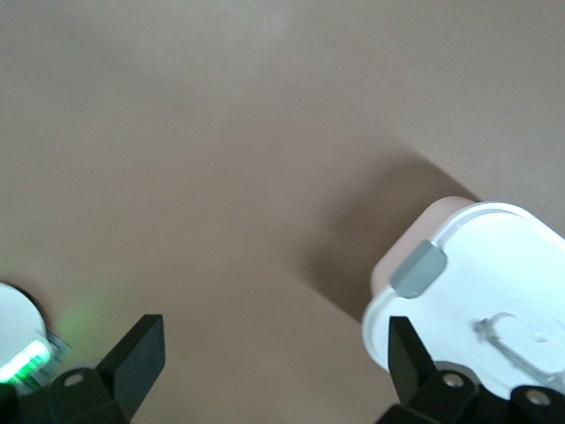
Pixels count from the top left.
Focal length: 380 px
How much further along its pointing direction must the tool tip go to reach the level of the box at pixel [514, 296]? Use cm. ~24.8 centimeters
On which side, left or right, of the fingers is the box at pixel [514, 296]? right
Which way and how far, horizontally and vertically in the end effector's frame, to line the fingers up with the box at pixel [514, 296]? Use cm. 24.6 centimeters to the right, 7.5 centimeters down
